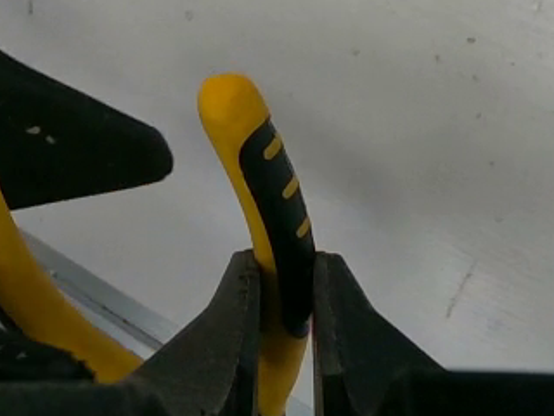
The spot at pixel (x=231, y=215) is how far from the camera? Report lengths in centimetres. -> approx. 33.2cm
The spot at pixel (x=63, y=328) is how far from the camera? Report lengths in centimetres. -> approx. 15.2cm
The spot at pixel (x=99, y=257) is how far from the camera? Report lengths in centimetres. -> approx. 36.5cm
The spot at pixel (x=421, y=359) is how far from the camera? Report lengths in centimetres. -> approx. 8.8cm
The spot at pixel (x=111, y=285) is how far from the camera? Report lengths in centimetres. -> approx. 36.5cm
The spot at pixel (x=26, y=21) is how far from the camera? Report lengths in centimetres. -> approx. 36.2cm
